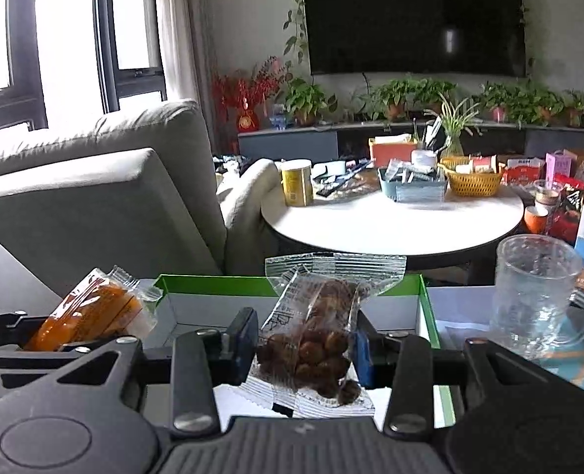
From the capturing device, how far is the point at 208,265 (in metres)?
0.79

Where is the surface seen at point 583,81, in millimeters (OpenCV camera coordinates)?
(2267, -1209, 2000)

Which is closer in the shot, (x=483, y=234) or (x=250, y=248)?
(x=483, y=234)

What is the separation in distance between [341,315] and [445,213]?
0.82 metres

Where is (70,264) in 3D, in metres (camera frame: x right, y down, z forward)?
(-0.522, 0.067, 0.754)

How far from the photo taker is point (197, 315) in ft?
1.30

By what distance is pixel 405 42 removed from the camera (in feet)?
7.12

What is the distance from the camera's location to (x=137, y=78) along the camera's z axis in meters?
1.93

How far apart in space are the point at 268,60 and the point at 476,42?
1.48 meters

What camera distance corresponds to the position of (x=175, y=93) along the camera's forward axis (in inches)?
85.61

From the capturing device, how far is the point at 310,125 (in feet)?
7.88

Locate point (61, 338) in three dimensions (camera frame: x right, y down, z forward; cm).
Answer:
(-12.4, 5.5, 16.5)

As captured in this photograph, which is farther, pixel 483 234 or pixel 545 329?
pixel 483 234

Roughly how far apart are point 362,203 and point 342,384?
0.89m

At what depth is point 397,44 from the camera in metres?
2.18

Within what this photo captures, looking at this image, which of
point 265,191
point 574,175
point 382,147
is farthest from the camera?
point 574,175

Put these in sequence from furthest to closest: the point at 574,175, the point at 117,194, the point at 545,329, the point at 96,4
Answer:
the point at 574,175 > the point at 96,4 > the point at 117,194 > the point at 545,329

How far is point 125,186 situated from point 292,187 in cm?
54.1

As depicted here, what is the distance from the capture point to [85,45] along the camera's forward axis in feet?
4.92

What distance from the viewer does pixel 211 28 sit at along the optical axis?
2314 millimetres

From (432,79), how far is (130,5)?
2.06 m

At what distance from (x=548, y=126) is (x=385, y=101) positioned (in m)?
1.23

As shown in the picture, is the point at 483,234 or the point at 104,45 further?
the point at 104,45
